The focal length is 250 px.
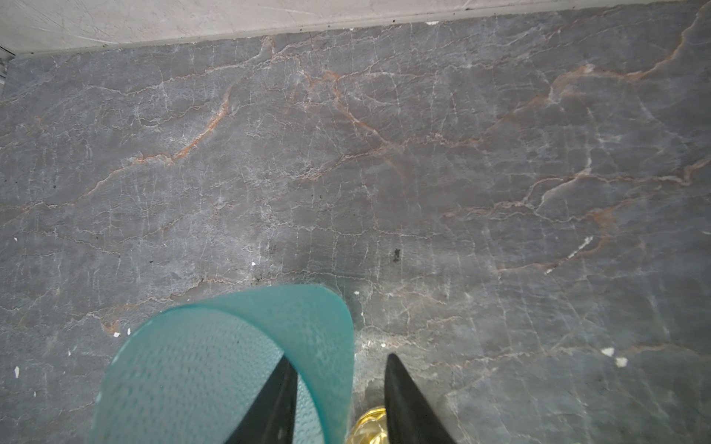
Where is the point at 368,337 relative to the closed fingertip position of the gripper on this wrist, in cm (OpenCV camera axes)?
(2.1, 2.5, 8.0)

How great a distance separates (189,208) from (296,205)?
0.103 meters

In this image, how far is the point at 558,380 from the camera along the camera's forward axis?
5.78 inches

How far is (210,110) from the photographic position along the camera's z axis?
9.15 inches

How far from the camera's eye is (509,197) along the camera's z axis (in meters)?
0.165

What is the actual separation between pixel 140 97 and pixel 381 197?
26.7 centimetres

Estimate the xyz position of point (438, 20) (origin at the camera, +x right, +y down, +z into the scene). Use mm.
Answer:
(77, -147, 193)

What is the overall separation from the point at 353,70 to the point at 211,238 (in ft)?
0.584

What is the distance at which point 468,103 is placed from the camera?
17.9 cm

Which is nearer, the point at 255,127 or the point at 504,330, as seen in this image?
the point at 504,330

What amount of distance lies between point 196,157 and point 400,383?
237 mm

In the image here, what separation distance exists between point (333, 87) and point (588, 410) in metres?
0.261

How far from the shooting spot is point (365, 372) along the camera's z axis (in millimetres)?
172

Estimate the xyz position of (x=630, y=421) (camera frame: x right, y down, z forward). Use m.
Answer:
(0.161, 0.102, 0.137)

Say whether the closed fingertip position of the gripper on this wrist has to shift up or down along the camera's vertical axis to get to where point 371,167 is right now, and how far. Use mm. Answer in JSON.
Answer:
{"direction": "up", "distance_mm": 90}

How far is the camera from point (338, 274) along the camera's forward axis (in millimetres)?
185

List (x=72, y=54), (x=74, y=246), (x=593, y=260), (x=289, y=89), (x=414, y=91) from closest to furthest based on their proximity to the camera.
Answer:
(x=593, y=260)
(x=414, y=91)
(x=289, y=89)
(x=74, y=246)
(x=72, y=54)

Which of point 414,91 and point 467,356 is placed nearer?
point 467,356

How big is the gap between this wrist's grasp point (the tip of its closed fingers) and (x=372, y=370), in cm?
9.2

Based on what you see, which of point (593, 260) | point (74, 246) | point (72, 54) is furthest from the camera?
point (72, 54)

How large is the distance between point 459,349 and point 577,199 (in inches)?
4.57

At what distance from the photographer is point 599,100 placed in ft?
0.526

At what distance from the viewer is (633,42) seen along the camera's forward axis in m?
0.161

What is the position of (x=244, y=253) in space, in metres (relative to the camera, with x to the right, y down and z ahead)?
(-0.078, 0.024, 0.205)

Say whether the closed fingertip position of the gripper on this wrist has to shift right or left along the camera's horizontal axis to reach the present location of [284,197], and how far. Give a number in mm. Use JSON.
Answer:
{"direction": "left", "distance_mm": 44}

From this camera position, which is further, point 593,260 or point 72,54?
point 72,54

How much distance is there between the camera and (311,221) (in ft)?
0.640
